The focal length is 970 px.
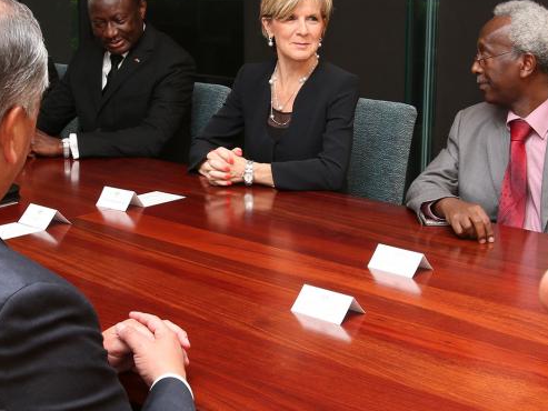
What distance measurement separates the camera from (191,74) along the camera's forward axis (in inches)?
179

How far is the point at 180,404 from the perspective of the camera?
149 centimetres

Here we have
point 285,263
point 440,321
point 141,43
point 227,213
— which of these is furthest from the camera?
point 141,43

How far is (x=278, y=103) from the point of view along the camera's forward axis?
3.79 meters

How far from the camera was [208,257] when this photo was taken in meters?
2.47

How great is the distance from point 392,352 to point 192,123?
283cm

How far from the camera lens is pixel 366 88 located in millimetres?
5247

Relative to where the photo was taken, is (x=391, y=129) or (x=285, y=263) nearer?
(x=285, y=263)

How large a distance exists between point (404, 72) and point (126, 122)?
1.51 m

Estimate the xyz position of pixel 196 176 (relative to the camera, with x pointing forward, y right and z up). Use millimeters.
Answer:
(3578, -288, 109)

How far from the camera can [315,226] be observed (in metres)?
2.79

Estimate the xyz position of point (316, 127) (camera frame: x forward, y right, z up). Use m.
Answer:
(3.61, 0.16, 0.29)

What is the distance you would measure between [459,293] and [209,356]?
63 cm

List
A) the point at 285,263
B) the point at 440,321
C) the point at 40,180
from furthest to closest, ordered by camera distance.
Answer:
the point at 40,180
the point at 285,263
the point at 440,321

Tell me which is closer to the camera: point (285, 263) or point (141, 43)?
point (285, 263)

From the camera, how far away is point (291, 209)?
3.01 meters

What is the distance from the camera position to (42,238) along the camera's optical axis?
2.69 metres

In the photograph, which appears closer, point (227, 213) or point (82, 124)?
point (227, 213)

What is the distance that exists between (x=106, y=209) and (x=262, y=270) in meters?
0.87

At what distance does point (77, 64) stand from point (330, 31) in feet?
4.68

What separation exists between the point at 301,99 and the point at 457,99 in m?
1.59

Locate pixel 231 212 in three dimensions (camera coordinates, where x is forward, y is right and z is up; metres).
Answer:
(2.97, -0.13, -0.02)

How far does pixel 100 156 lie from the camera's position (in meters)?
3.99
